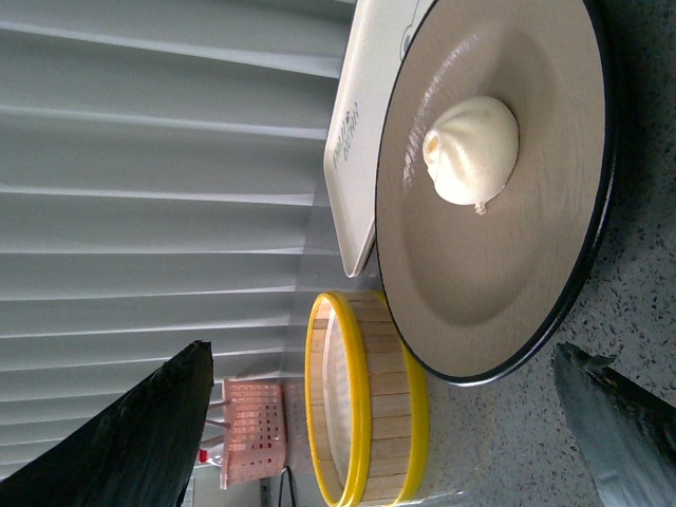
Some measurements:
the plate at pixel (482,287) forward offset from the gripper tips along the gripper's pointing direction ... 12.1 cm
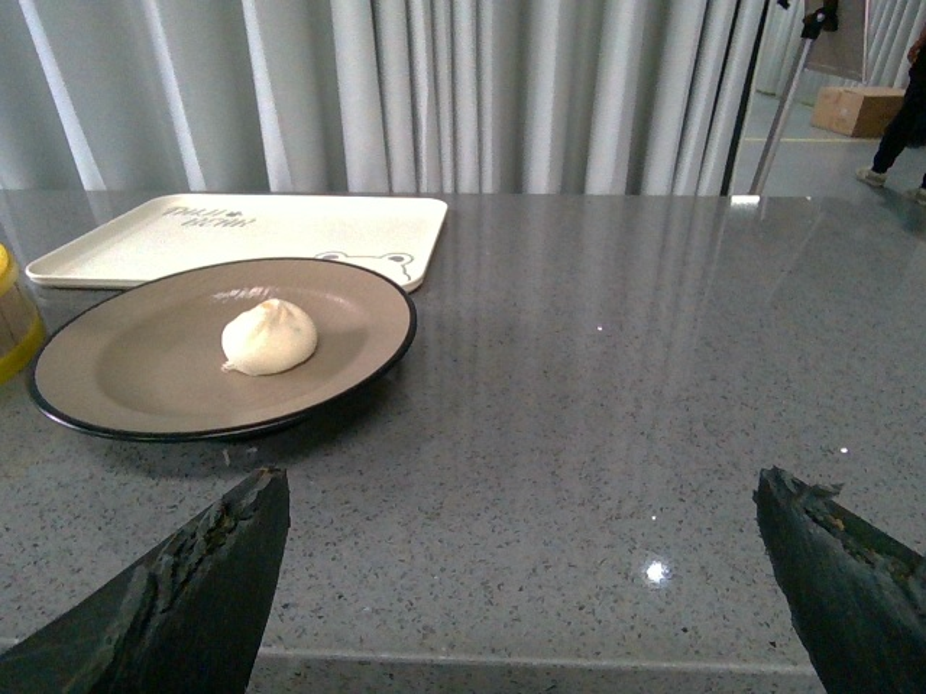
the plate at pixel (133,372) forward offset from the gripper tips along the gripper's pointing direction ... 22.3 cm
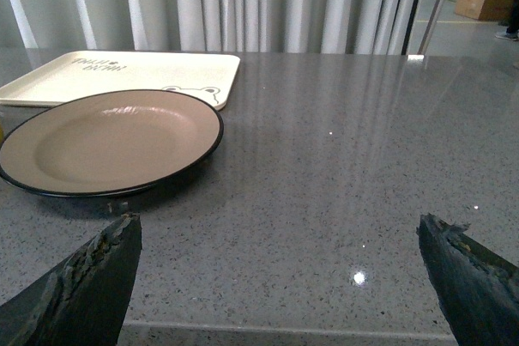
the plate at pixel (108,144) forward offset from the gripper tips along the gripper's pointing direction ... 26.3 cm
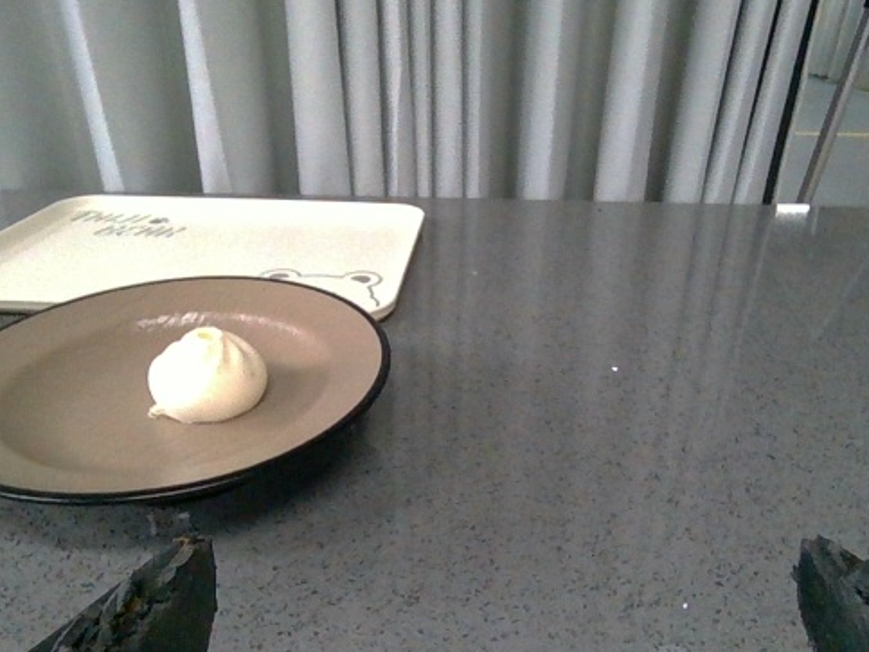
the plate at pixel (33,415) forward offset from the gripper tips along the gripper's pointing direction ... 22.4 cm
